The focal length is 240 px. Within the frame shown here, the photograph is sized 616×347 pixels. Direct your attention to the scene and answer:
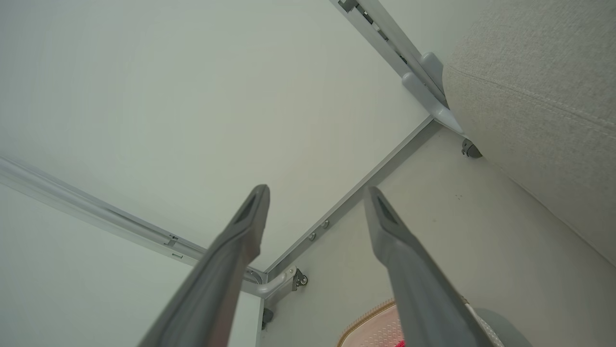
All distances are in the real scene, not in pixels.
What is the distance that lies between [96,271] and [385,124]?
0.902 m

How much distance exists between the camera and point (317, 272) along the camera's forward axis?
84.2cm

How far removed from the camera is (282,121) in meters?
0.684

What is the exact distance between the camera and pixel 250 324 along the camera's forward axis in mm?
791

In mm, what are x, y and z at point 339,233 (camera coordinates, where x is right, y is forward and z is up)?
(113, 862, -223)

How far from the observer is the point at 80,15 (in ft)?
1.683

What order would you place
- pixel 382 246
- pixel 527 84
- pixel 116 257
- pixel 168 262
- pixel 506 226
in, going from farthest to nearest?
1. pixel 168 262
2. pixel 116 257
3. pixel 506 226
4. pixel 527 84
5. pixel 382 246

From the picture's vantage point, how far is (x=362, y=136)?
2.373ft

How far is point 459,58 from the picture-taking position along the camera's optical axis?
0.338m

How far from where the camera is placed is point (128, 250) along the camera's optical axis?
693 millimetres

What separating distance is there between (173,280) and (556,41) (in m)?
0.951

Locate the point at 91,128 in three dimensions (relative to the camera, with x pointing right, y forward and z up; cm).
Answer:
(-62.3, 65.0, 12.6)

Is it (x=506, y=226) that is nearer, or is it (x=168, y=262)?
(x=506, y=226)

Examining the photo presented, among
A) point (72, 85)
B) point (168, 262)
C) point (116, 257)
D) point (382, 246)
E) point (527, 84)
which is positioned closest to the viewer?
point (382, 246)

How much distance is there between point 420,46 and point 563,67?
0.472 metres

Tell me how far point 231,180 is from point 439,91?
26.59 inches

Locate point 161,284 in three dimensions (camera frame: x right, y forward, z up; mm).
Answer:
(-442, 693, -335)

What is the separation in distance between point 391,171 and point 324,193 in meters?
0.245

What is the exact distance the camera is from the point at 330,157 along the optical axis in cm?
75.3

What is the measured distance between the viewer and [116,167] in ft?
2.350

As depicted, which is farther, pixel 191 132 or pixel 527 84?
pixel 191 132

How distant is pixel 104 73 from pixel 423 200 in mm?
905

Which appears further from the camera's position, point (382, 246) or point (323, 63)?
point (323, 63)
